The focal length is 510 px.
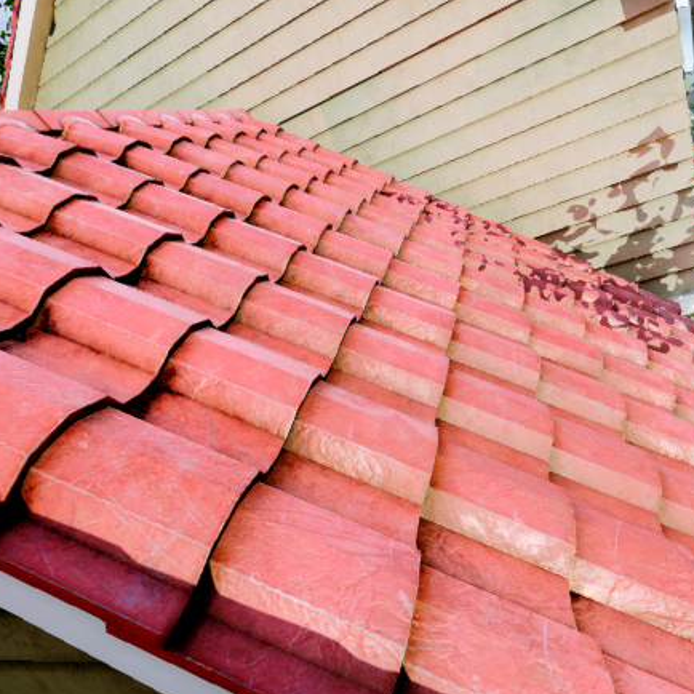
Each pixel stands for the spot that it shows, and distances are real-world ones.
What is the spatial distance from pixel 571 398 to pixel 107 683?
85.9 inches

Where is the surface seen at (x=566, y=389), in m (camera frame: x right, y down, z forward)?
(0.99, 0.21, 2.42)

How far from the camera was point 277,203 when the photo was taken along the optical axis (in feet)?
11.1

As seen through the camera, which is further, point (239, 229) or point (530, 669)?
point (239, 229)

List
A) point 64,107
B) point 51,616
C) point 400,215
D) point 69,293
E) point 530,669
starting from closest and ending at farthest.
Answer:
1. point 51,616
2. point 530,669
3. point 69,293
4. point 400,215
5. point 64,107

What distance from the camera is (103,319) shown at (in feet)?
4.88

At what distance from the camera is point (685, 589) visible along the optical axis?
1.44 metres

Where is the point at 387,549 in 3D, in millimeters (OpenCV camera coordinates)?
(90, 458, 1123)

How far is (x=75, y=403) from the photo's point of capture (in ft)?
3.64

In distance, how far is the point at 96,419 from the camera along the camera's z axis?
3.72 ft

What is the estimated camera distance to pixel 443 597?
3.58 ft

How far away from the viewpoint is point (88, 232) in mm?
1977

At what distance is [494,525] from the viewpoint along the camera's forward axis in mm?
1417

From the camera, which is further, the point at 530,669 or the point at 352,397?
the point at 352,397

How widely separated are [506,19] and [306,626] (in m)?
5.40

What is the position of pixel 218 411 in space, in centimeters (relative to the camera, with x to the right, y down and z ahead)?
(-37, 19, 143)

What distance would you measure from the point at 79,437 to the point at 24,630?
1033mm

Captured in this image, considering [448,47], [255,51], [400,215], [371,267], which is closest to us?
[371,267]

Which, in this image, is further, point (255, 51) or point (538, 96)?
point (255, 51)

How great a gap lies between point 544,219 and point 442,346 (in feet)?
11.9

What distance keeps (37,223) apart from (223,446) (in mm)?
1321

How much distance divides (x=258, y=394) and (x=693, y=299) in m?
5.35

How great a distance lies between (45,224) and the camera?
6.48 ft
